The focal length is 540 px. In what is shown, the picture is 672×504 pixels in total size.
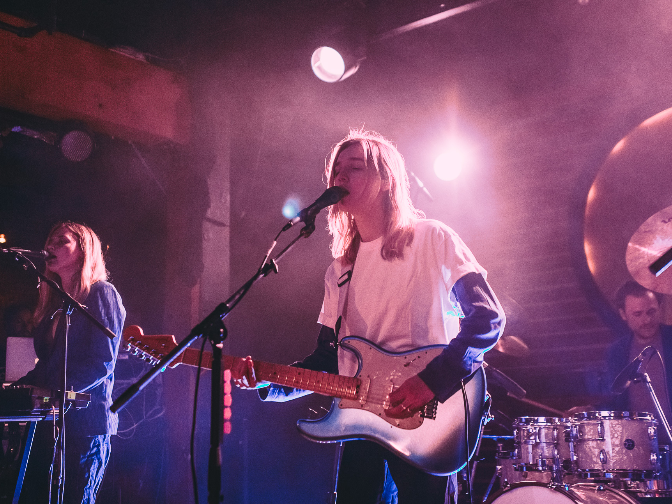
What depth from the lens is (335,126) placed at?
6438 millimetres

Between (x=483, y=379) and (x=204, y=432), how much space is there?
3649 mm

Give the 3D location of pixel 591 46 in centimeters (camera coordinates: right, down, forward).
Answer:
(272, -219, 569)

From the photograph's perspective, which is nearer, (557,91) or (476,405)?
(476,405)

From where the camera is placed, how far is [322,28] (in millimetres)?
4979

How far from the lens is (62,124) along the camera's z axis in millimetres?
5810

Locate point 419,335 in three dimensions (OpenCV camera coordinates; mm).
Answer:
(374, 376, 2416)

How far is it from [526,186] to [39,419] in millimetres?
5123

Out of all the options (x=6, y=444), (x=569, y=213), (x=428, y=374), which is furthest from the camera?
(x=569, y=213)

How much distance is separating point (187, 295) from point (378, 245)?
3.47 meters

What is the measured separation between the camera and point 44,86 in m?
5.47

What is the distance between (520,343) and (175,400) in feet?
11.3

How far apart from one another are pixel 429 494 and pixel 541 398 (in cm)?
389

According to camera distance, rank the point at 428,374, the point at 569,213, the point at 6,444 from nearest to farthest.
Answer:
the point at 428,374
the point at 6,444
the point at 569,213

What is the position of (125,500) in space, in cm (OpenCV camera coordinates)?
(-215, 254, 556)

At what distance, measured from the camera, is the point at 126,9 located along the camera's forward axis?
5661 mm

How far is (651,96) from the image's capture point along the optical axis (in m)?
5.40

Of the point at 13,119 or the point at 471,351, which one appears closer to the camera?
the point at 471,351

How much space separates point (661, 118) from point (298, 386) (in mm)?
4737

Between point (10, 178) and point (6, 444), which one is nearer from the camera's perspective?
point (6, 444)

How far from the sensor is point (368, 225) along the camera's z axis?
9.39 ft

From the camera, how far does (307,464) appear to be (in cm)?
564

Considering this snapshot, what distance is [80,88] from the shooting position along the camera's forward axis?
570cm
